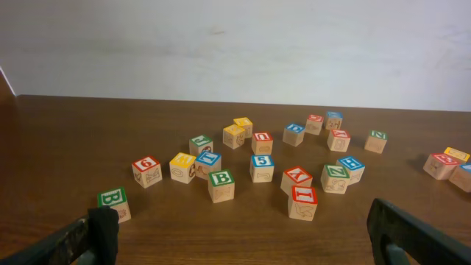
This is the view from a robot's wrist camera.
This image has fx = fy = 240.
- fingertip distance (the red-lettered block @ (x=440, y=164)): 44.0 cm.
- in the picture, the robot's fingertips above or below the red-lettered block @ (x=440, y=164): Below.
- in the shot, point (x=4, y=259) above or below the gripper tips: Below.
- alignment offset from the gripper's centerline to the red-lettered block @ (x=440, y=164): 33.2 cm to the right and 14.2 cm down.
